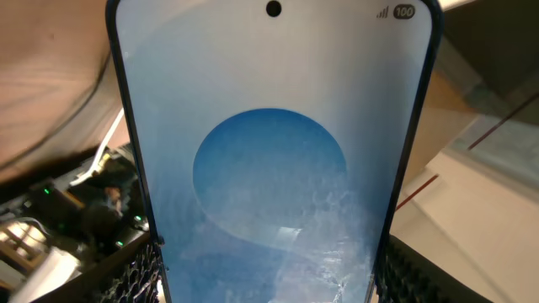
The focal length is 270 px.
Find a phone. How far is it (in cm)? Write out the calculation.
Location: (274, 87)
Edge pixels: (135, 151), (409, 151)
Apparent size = 409 - 135 = 274 px
Real size ≈ 7.7 cm
Distance = focal length × real size / apparent size = 270 × 7.7 / 274 = 7.6 cm
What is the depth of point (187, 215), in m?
0.08
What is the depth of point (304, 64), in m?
0.07
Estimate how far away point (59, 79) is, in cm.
33.5
